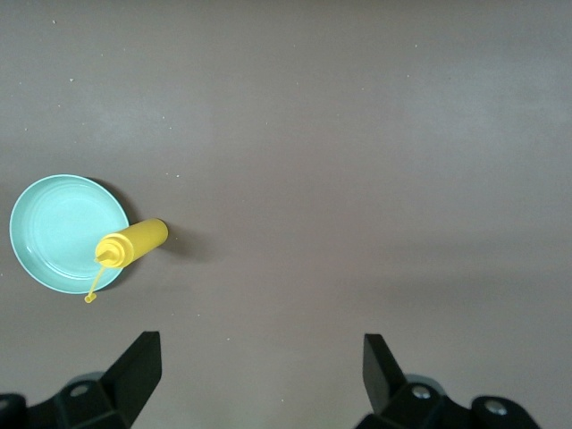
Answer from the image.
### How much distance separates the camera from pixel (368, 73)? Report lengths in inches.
21.1 inches.

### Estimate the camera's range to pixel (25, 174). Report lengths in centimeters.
56.9 centimeters.

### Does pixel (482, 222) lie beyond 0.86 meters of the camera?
No.

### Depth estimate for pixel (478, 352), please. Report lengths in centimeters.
60.1 centimeters.

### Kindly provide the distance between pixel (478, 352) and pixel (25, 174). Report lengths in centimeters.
83.0 centimeters.

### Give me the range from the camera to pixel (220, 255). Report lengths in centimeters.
58.2 centimeters.

